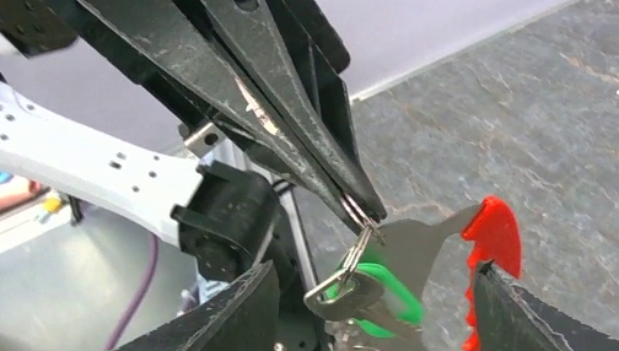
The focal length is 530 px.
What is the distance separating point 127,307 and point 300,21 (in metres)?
0.502

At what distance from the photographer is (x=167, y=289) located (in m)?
0.612

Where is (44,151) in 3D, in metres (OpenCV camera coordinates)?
(-0.207, -0.018, 0.454)

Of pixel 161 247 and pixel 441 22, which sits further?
pixel 441 22

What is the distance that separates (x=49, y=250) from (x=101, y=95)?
8.59 inches

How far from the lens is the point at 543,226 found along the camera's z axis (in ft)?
1.558

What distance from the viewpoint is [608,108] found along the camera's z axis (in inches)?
21.15

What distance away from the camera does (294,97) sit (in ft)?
0.561

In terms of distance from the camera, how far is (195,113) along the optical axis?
0.755 ft

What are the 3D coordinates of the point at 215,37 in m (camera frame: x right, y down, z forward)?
(-0.029, -0.044, 0.179)

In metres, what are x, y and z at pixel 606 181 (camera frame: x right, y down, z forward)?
(0.286, 0.004, 0.479)

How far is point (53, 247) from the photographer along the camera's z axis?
75.1cm

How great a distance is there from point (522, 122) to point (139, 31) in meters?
0.494

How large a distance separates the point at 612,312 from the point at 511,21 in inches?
20.11

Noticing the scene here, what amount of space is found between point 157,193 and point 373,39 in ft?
1.399

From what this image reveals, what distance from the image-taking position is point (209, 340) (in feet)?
0.299

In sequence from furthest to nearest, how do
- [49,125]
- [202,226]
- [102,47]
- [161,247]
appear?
1. [161,247]
2. [49,125]
3. [202,226]
4. [102,47]

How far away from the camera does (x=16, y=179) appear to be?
85.1 centimetres

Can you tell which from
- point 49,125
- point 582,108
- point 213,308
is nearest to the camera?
point 213,308

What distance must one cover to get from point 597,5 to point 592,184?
301mm

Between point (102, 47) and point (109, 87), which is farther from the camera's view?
point (109, 87)

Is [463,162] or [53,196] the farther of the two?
[53,196]

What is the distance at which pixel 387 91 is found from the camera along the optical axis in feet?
2.307
